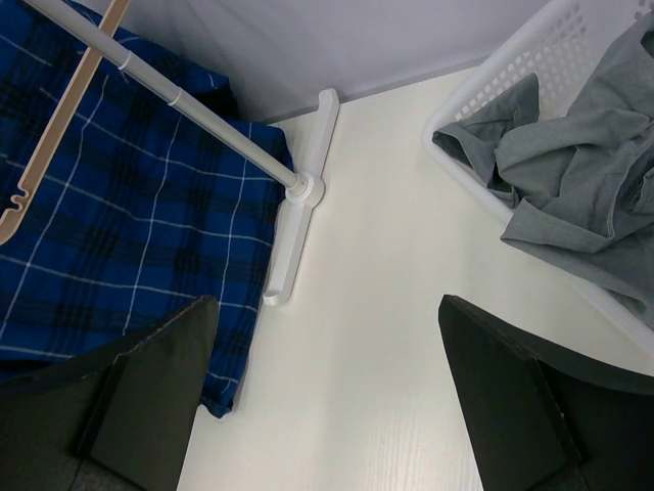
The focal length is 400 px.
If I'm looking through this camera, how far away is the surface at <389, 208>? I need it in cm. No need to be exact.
It's roughly 55 centimetres from the lens.
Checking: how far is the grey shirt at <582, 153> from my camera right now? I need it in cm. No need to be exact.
About 35 centimetres from the camera.
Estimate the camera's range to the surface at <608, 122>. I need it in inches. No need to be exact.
The surface at <608, 122> sits about 13 inches away.
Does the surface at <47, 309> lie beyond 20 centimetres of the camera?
yep
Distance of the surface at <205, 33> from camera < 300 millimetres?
nope
